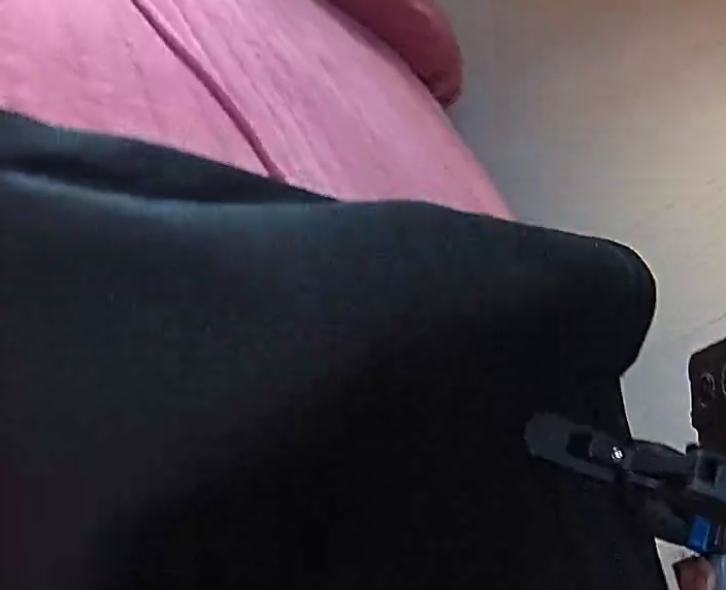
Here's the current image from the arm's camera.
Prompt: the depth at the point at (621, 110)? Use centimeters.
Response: 195 cm

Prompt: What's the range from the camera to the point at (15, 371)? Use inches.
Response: 5 in

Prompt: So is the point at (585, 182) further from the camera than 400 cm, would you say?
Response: no

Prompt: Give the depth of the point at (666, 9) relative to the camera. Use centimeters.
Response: 191 cm

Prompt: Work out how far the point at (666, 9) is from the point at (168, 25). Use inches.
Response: 82 in

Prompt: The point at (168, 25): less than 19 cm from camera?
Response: no

